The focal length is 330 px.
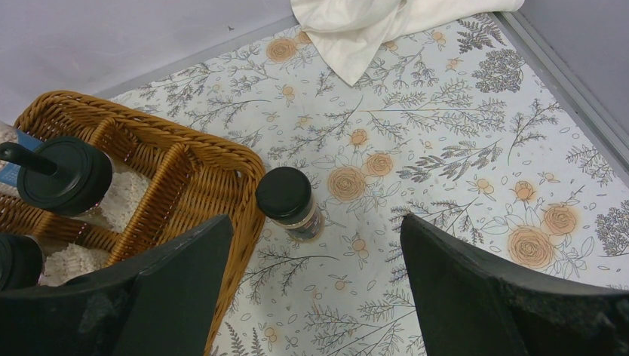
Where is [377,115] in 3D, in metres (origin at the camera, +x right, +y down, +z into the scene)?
(0.071, -0.070, 0.369)

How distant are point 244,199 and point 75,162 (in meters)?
0.135

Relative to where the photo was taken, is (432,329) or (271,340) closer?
(432,329)

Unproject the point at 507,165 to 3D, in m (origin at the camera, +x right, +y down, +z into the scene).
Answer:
(0.196, -0.013, 0.328)

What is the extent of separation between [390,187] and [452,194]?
0.061 metres

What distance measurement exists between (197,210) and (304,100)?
174 millimetres

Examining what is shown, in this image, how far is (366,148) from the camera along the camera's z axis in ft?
1.168

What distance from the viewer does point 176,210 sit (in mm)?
350

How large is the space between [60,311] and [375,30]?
384mm

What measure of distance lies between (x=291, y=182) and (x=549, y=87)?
31.8 centimetres

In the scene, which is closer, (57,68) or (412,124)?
(412,124)

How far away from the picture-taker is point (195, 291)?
0.350 feet

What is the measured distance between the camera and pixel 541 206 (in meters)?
0.309

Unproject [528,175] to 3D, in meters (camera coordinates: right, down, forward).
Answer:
(0.213, -0.003, 0.322)

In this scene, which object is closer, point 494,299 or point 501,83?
point 494,299

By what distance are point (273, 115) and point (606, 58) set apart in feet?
1.240

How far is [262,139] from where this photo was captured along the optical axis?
1.236 feet

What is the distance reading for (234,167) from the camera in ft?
1.101

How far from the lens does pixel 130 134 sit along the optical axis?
36.5 cm

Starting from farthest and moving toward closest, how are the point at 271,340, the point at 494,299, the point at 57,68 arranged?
the point at 57,68
the point at 271,340
the point at 494,299

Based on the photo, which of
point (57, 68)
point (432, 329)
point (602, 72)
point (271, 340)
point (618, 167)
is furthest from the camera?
point (57, 68)

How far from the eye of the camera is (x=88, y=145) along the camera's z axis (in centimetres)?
26.3

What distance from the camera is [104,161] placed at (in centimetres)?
26.8
